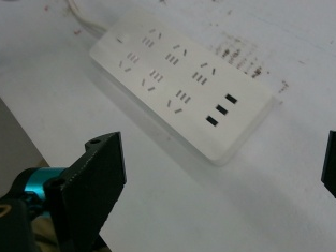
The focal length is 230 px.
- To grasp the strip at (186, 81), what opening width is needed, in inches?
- 3 in
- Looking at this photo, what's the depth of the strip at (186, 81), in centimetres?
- 24 cm
